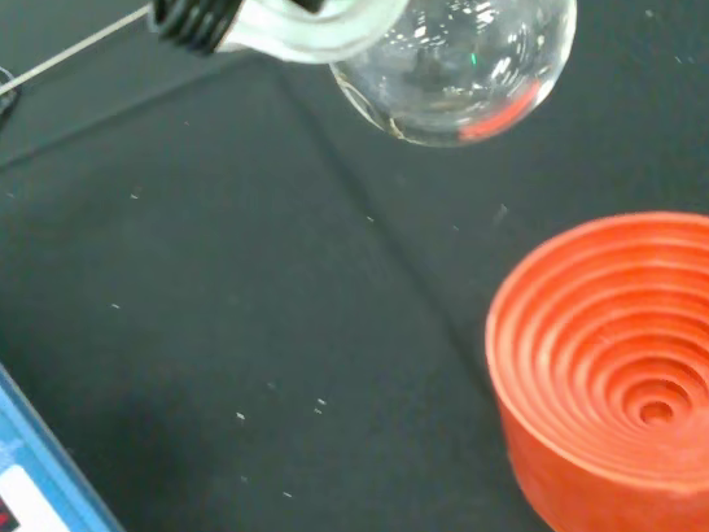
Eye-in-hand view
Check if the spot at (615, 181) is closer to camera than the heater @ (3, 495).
No
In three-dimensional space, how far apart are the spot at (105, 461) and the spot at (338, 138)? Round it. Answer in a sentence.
The distance is about 0.19m.
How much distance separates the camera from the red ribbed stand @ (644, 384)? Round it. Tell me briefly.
Close to 0.26m.
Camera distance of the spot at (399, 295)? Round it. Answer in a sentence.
The depth is 0.32m.
